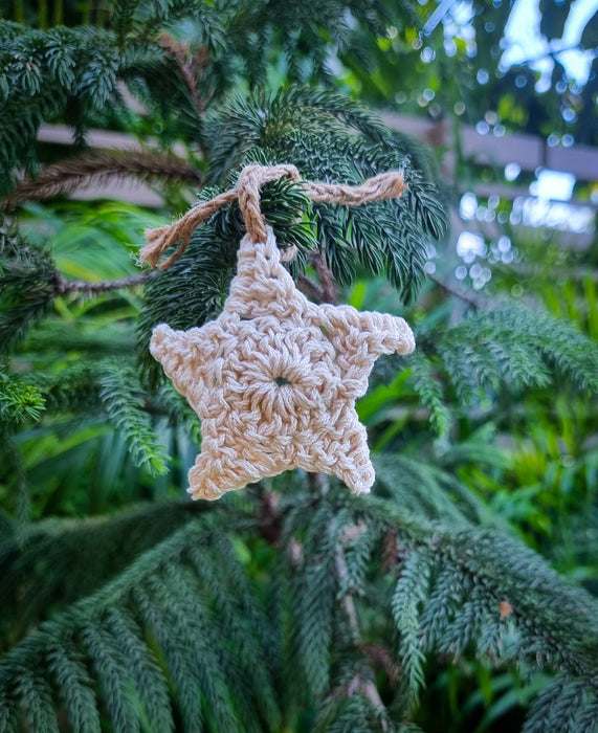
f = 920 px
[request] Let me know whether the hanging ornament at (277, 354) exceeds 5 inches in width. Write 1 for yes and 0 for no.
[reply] 0
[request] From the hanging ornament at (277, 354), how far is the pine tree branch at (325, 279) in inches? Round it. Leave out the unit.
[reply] 3
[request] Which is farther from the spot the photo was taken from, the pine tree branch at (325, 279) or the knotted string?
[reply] pine tree branch
